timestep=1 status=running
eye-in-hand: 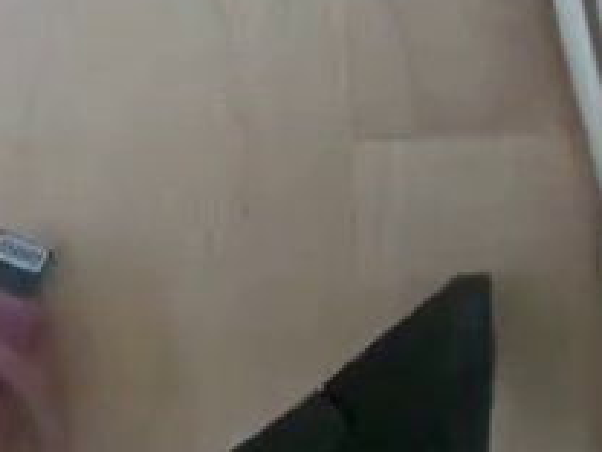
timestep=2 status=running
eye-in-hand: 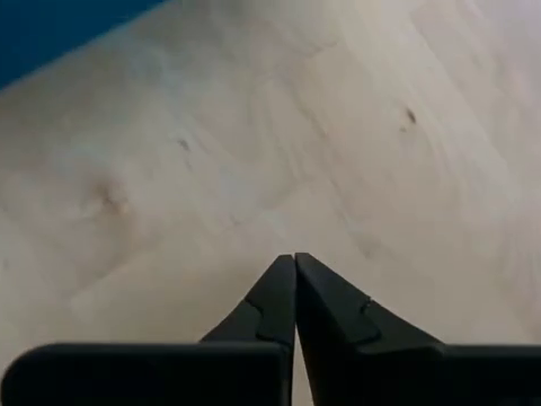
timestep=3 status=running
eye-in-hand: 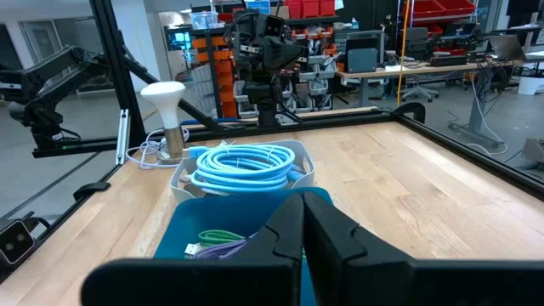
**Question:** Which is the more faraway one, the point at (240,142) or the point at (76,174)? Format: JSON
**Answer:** {"value": "point at (76,174)"}

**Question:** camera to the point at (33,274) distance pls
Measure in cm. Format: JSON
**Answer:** {"value_cm": 34.0}

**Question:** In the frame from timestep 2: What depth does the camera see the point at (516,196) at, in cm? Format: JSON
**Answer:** {"value_cm": 19.7}

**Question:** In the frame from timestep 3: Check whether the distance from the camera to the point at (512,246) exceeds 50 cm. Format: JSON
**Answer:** {"value": false}

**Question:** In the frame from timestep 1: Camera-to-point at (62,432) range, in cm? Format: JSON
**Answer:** {"value_cm": 11.7}

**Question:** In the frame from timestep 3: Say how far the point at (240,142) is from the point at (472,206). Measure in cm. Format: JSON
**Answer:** {"value_cm": 51.3}

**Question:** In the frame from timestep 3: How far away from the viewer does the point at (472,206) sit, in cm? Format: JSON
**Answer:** {"value_cm": 39.6}

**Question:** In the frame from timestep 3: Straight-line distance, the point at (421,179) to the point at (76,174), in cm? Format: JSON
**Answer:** {"value_cm": 328.1}

